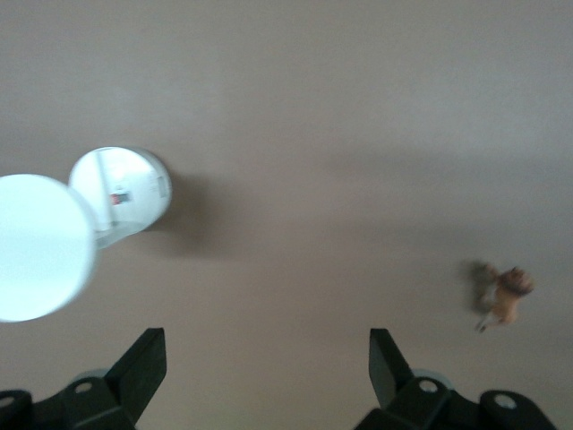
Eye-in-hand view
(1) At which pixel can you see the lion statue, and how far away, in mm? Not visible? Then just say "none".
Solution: <508, 291>, 479 mm
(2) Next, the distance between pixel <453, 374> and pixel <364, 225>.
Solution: 308 mm
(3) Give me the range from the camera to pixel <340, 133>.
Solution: 471 mm
